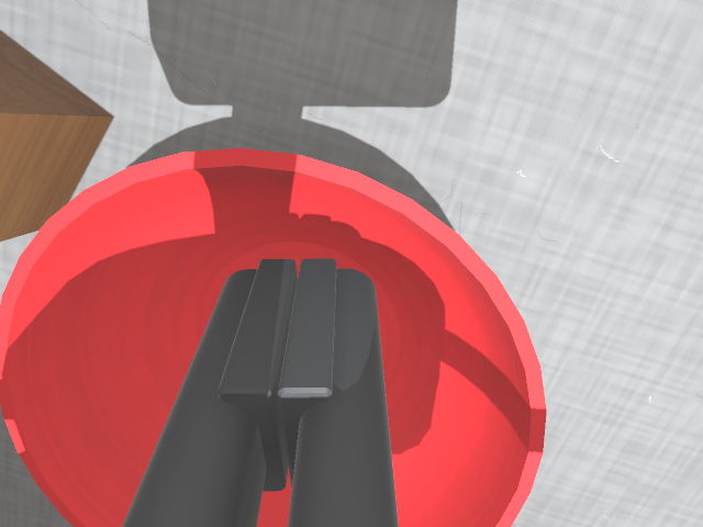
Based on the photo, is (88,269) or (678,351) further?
(678,351)

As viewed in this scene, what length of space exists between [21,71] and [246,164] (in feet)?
0.251

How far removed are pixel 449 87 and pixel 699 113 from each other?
6.4 cm

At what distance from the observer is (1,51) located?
105mm

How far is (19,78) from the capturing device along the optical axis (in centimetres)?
10.0

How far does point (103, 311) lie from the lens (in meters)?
0.111

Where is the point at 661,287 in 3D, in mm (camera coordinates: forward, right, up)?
(121, 91, -7)

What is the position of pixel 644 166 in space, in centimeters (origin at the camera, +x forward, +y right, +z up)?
(11.2, 7.9, 2.6)

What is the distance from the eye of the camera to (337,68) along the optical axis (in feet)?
0.362

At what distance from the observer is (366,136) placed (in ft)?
0.378

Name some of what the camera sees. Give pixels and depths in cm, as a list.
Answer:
- bowl [159,284]: 11.9 cm

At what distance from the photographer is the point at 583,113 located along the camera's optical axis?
109 millimetres

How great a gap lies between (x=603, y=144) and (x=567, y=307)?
0.157ft

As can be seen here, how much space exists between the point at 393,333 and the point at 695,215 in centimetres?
9.0

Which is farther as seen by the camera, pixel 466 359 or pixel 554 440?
pixel 554 440

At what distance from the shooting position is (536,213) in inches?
4.64

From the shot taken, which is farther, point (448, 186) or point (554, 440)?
point (554, 440)

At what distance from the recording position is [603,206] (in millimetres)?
116
